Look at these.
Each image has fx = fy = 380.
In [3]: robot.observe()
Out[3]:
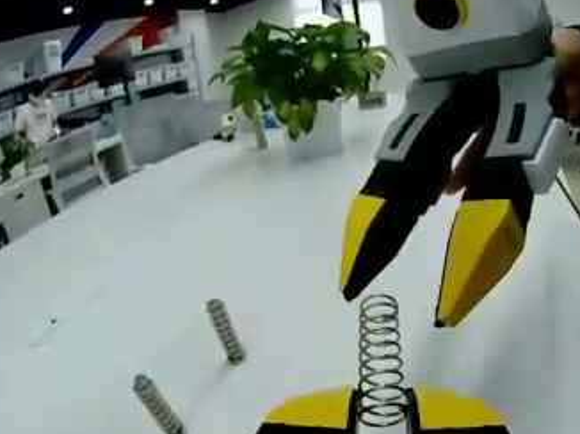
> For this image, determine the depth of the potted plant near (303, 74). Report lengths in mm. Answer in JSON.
{"result_mm": 753}
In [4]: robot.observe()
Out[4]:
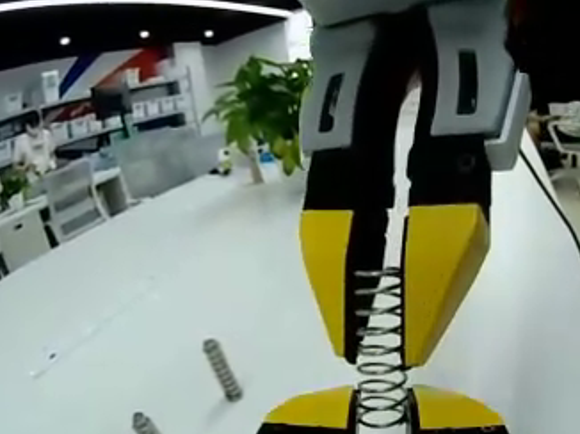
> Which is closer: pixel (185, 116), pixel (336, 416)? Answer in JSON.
{"result": "pixel (336, 416)"}
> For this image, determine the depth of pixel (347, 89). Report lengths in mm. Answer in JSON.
{"result_mm": 131}
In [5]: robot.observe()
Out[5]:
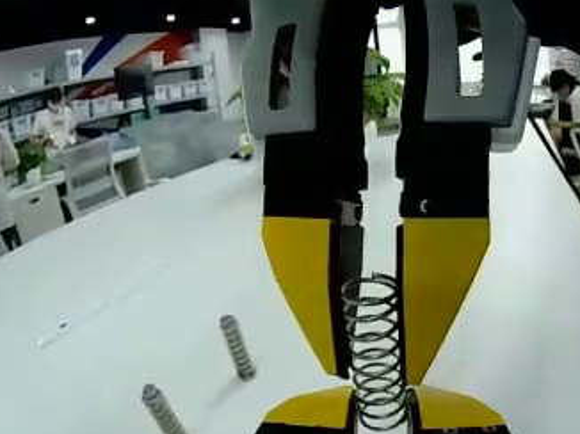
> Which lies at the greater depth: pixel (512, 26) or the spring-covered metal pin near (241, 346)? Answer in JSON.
{"result": "spring-covered metal pin near (241, 346)"}
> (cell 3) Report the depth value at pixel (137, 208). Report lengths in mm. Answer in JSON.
{"result_mm": 792}
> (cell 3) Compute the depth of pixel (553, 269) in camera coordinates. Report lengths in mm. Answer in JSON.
{"result_mm": 290}
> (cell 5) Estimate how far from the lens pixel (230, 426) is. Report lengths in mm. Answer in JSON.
{"result_mm": 243}
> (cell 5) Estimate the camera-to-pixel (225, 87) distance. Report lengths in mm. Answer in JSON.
{"result_mm": 6526}
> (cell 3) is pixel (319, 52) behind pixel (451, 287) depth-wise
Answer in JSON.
{"result": true}
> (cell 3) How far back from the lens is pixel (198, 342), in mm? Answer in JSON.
{"result_mm": 330}
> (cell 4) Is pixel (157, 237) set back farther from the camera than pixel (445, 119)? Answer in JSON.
{"result": true}
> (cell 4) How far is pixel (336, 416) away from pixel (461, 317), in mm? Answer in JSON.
{"result_mm": 272}
